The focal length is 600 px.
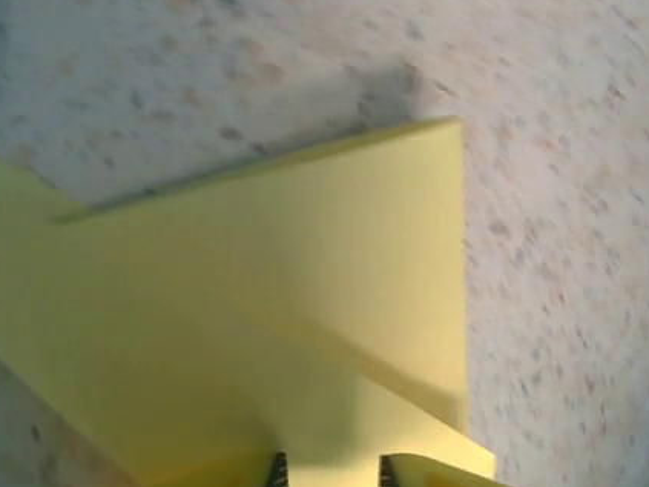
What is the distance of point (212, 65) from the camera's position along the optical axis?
0.081m

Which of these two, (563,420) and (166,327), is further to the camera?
(563,420)

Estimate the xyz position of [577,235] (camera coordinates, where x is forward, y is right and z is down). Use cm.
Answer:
(14.3, 6.1, -0.2)

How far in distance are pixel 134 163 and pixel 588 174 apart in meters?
0.107

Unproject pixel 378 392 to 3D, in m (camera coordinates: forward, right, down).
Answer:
(0.108, 0.010, 0.027)

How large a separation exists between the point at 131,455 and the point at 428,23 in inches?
3.25

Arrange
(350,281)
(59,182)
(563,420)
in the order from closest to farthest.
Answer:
(59,182) < (350,281) < (563,420)

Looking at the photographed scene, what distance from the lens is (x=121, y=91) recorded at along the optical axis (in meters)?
0.075

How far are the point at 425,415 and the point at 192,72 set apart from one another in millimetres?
78

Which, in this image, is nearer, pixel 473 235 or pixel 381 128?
pixel 381 128

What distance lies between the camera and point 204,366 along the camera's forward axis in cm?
8.6

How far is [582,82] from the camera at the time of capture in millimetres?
131

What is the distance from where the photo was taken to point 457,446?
0.423 feet

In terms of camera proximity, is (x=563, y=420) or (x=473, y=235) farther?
(x=563, y=420)

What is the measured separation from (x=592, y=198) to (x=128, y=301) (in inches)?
4.46

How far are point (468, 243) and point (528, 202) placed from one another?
0.064 feet

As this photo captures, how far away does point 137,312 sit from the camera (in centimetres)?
7.8

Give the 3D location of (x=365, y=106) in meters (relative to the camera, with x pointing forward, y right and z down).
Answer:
(0.097, 0.007, -0.022)

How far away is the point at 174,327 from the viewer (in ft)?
0.268

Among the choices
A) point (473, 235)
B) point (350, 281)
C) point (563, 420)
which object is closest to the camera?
point (350, 281)

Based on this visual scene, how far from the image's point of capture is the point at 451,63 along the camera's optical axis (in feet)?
0.349

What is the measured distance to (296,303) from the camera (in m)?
0.093
